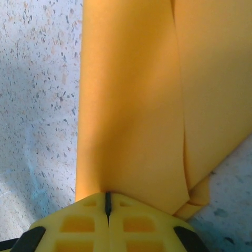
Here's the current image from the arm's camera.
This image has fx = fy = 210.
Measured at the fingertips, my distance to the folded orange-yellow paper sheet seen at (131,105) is 4.8 cm.
